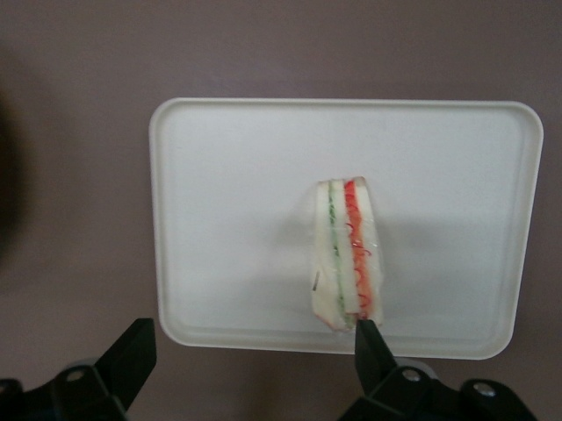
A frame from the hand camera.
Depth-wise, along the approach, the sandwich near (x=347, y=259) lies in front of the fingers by 16 cm.
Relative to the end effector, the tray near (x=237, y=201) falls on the left.
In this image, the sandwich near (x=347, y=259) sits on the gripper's right.
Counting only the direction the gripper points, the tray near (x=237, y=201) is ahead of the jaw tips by 20 cm.
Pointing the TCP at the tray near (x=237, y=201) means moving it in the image up.
